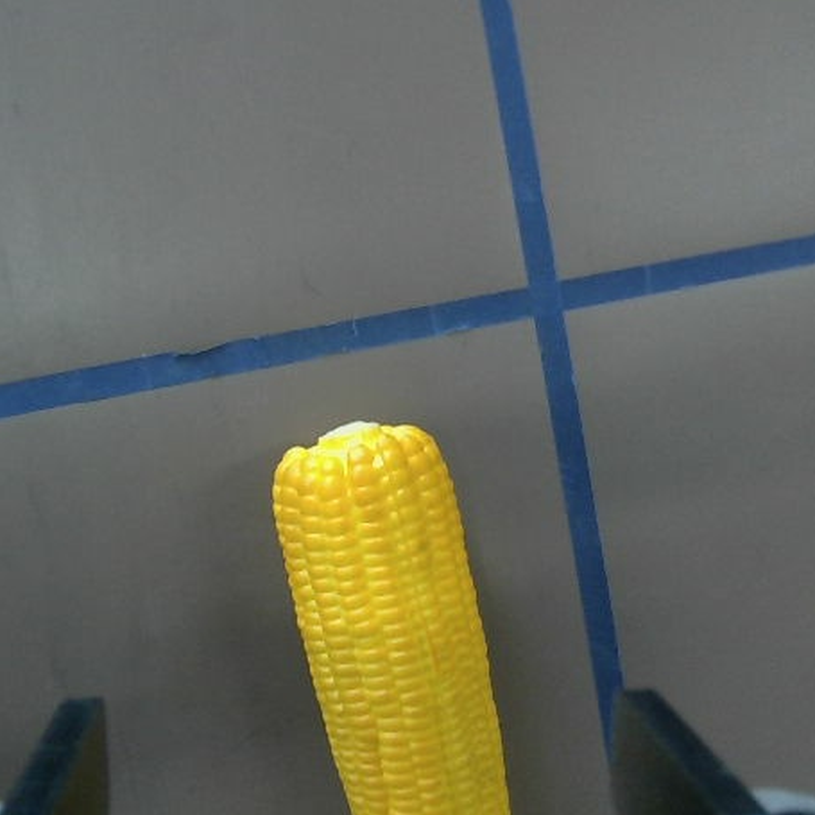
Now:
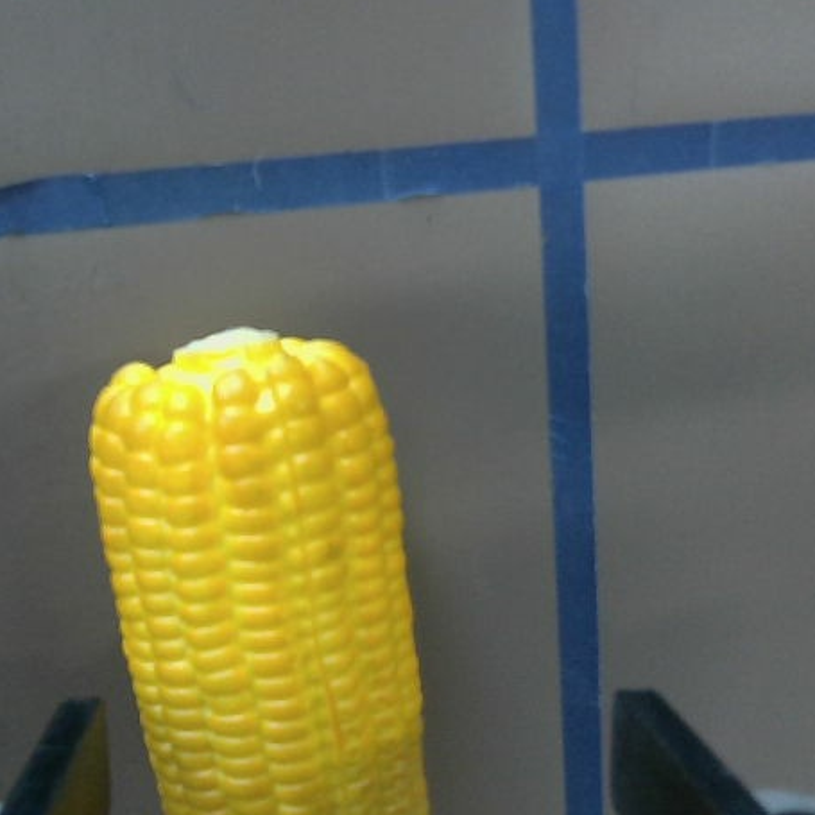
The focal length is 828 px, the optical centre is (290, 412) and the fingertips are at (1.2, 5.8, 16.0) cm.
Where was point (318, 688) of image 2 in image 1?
[421, 631]
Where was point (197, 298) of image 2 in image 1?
[325, 406]
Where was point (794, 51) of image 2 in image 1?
[694, 215]
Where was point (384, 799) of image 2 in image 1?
[468, 707]
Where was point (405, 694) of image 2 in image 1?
[475, 640]
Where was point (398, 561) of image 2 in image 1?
[463, 556]
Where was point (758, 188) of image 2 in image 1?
[683, 304]
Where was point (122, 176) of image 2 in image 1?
[275, 336]
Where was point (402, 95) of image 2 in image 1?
[440, 271]
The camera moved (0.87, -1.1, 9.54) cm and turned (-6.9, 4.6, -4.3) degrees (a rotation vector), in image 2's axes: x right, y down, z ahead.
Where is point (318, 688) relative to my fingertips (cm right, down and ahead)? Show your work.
Same point in image 1: (421, 631)
Lens distortion: small
Corrected for the turn = (421, 631) rotated by (6.9, -4.6, 4.3) degrees = (339, 532)
Disparity in y = 532 − 688 = -156 px
Pixels from centre = 532 − 412 = 120 px
Depth = (focal length × move down − pixels from centre × move ahead) ÷ disparity = (828 × (-1.1) − 120 × 9.54) ÷ (-156) = (-910.8 − 1144.8) ÷ (-156) = -2055.6 ÷ (-156) = 13.2 cm
Right of the camera = (x − centre x) × depth ÷ focal length = (318 − 290) × 13.2 ÷ 828 = 0.4 cm
Down from the camera = (y − centre y) × depth ÷ focal length = (688 − 412) × 13.2 ÷ 828 = 4.4 cm
From the fingertips = (right, down, depth) − fingertips = (0.4, 4.4, 13.2) − (1.2, 5.8, 16.0) = (-0.8, -1.4, -2.8) cm
Between the fingers? maybe
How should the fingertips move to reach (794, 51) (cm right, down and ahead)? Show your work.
Same point in image 1: (694, 215)
Lens distortion: small
Corrected for the turn = (694, 215) rotated by (6.9, -4.6, 4.3) degrees = (644, 144)
Disparity in x = 644 − 794 = -150 px
Pixels from centre = 644 − 290 = 354 px
Depth = (focal length × move right − pixels from centre × move ahead) ÷ disparity = (828 × 0.87 − 354 × 9.54) ÷ (-150) = (720.36 − 3377.16) ÷ (-150) = -2656.8 ÷ (-150) = 17.7 cm
Right of the camera = (x − centre x) × depth ÷ focal length = (794 − 290) × 17.7 ÷ 828 = 10.8 cm
Down from the camera = (y − centre y) × depth ÷ focal length = (51 − 412) × 17.7 ÷ 828 = -7.7 cm
From the fingertips = (right, down, depth) − fingertips = (10.8, -7.7, 17.7) − (1.2, 5.8, 16.0) = (9.6, -13.5, 1.7) cm
Between the fingers? no
